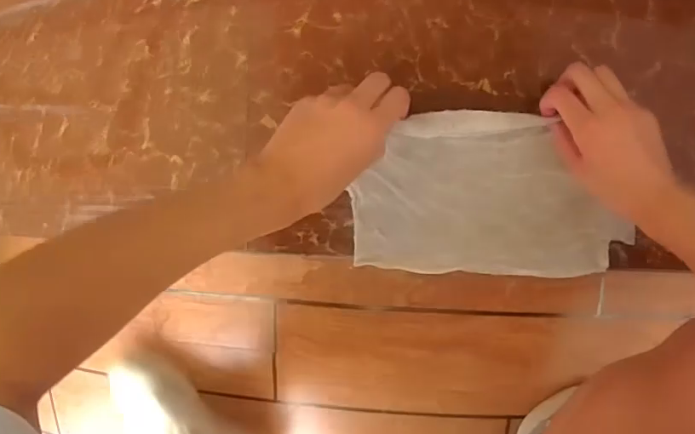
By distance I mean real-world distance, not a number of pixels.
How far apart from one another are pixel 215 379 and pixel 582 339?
0.541m

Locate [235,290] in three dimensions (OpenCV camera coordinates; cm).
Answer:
(-16.3, 10.4, 73.7)

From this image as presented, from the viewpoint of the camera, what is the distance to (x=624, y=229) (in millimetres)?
481

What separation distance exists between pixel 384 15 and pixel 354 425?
22.37 inches

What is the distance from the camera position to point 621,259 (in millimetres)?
495

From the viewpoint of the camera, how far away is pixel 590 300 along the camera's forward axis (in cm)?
65.5

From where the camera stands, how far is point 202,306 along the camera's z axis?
29.42 inches

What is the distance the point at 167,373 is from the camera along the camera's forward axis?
0.759 m

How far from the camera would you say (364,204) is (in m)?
0.525

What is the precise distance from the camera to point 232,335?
746 millimetres

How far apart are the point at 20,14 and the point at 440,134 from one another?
582mm

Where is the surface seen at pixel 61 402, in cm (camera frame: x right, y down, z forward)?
(-56.3, 34.8, 85.9)

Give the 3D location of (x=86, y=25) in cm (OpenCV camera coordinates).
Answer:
(-32.9, -24.0, 56.6)

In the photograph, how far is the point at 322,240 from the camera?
21.33 inches

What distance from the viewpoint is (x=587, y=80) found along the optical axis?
1.330 feet

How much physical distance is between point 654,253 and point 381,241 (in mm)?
293

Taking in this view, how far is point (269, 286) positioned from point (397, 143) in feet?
1.061
